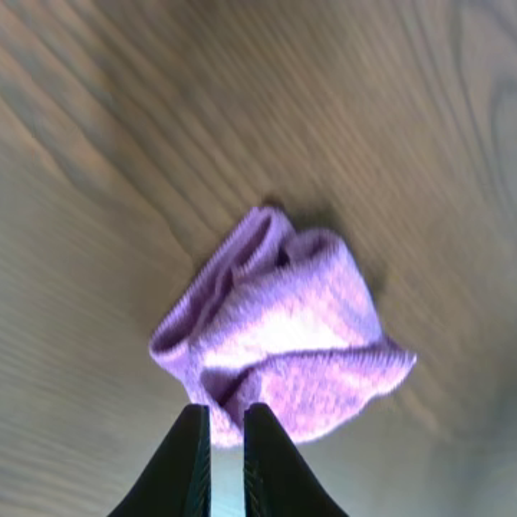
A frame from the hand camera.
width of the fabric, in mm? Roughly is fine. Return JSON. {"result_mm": 118}
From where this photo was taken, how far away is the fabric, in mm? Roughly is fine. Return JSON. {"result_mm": 248}
